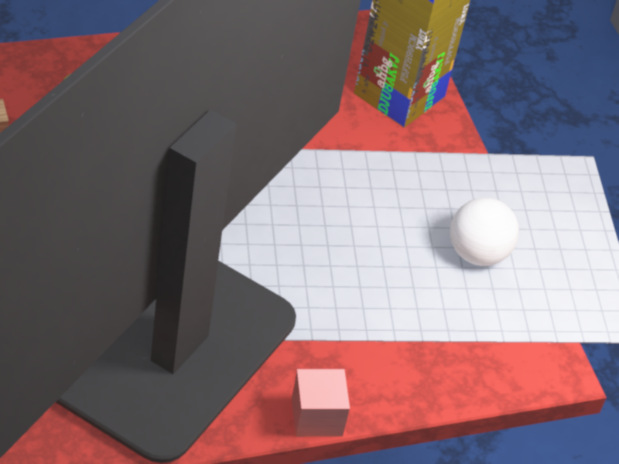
In this photo, of the monitor and the ball, the one closer to the camera is the monitor.
The segment joining the cube seen at [320, 403] and the monitor seen at [155, 216] has a length of 0.23 meters.
The z-distance from the camera to the cube seen at [320, 403] is 1.41 meters.
The true width of the ball is 0.06 meters.
